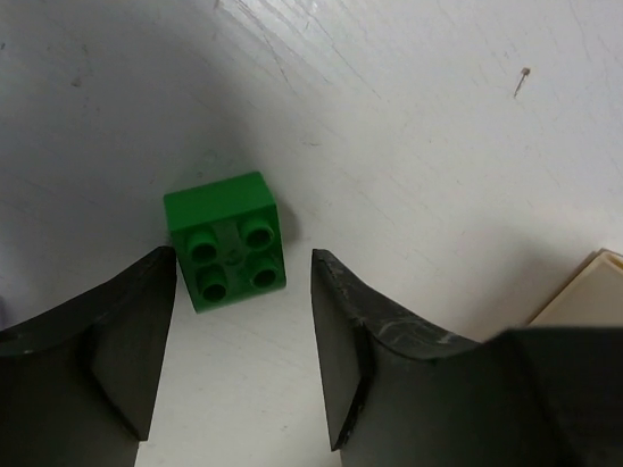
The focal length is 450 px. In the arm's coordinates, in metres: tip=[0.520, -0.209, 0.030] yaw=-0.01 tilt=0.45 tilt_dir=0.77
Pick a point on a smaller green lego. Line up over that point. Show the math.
Smaller green lego: at (224, 228)
Where the gripper would land: (241, 257)
Offset right in the picture ≈ -0.008 m
Offset up in the picture ≈ 0.021 m
Picture right, in the arm's axes = (cos(yaw), sin(yaw)) = (cos(-0.01), sin(-0.01)) = (1.000, -0.010)
Picture up, in the arm's axes = (-sin(yaw), cos(yaw)) = (0.010, 1.000)
Move = offset right * picture right + offset up * picture up = -0.008 * (1.000, -0.010) + 0.021 * (0.010, 1.000) = (-0.008, 0.021) m
New position = tip + move = (0.520, -0.209) + (-0.008, 0.021) = (0.512, -0.188) m
Length of the move = sqrt((-0.008)^2 + 0.021^2) = 0.022 m
Lined up to begin with (within 0.02 m)? 0.022 >= 0.02, so no
